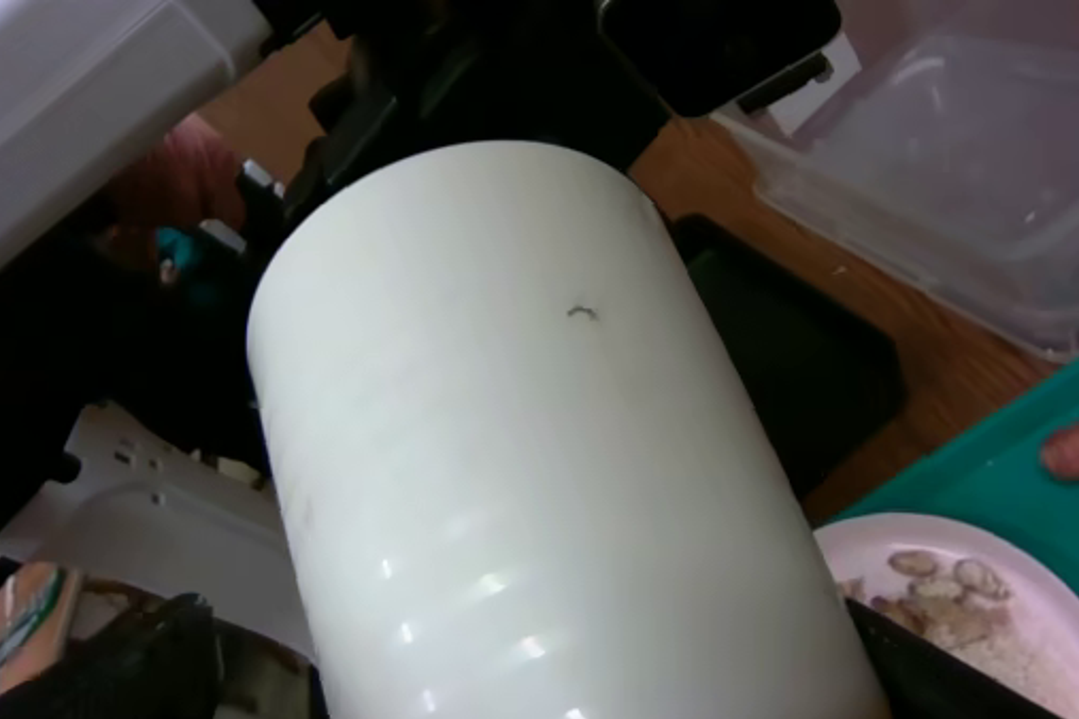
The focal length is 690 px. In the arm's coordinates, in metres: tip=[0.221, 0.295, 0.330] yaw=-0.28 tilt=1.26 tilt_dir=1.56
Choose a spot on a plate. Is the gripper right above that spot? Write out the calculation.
Plate: pixel (1077, 677)
Going straight down, the gripper lands at: (509, 633)
Error right in the image: about 0.059 m
Error up in the image: about 0.069 m, ignoring height (the point only appears below the landing spot because of the viewpoint)
Image right, in the arm's axes = (cos(yaw), sin(yaw)) = (cos(-0.28), sin(-0.28)) = (0.961, -0.276)
Image up, in the arm's axes = (-sin(yaw), cos(yaw)) = (0.276, 0.961)
Move = error right * image right + error up * image up = 0.059 * (0.961, -0.276) + 0.069 * (0.276, 0.961) = (0.076, 0.050) m
Target = tip + move = (0.221, 0.295) + (0.076, 0.050) = (0.297, 0.345) m
Distance to move = sqrt(0.076^2 + 0.050^2) = 0.091 m
Lined up (within 0.02 m)? 0.091 >= 0.02, so no
